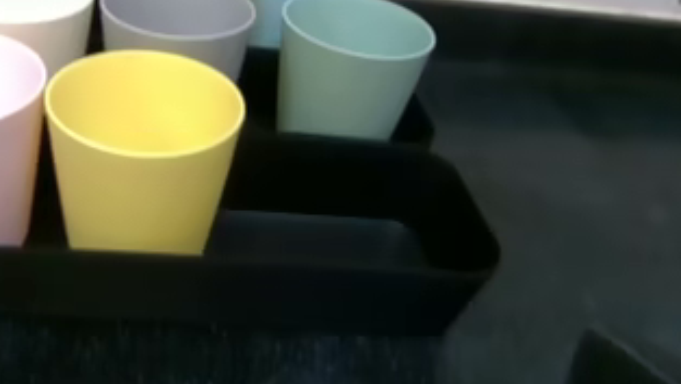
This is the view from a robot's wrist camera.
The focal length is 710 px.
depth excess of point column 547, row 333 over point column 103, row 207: 9.9 cm
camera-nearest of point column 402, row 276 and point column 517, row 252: point column 402, row 276
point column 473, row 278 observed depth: 30.2 cm
